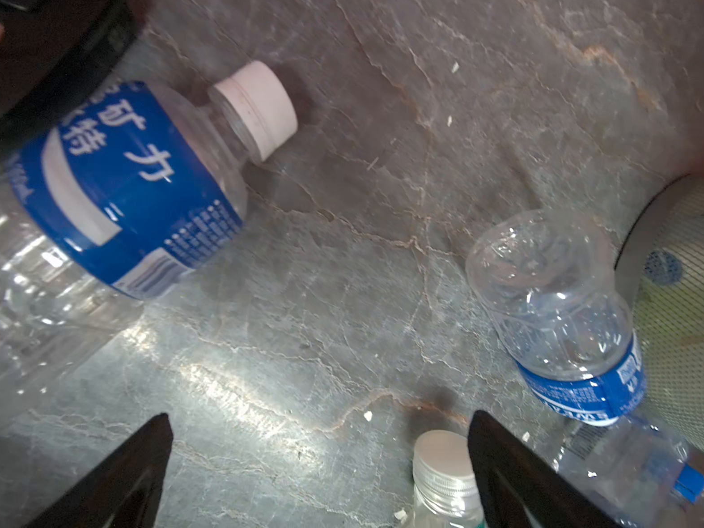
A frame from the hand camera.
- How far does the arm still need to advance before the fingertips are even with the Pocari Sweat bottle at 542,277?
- It's 6.0 cm.
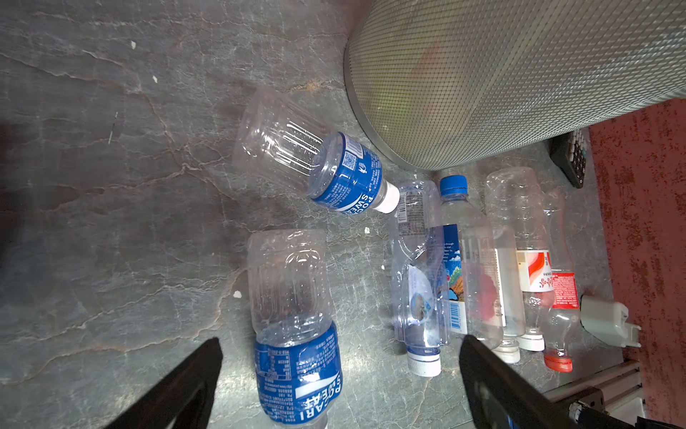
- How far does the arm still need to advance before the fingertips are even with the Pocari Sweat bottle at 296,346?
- It's 4.5 cm.
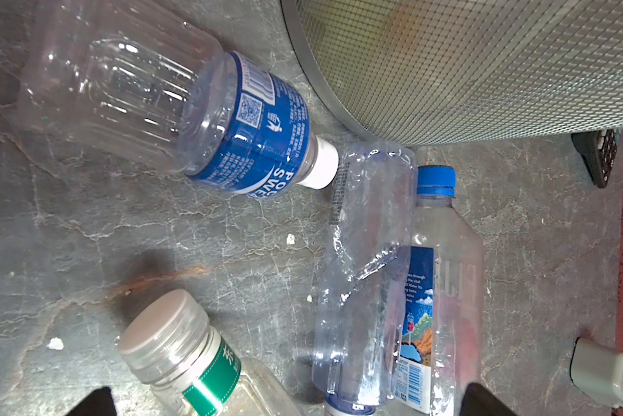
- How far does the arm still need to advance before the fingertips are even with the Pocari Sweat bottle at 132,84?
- It's 7.1 cm.
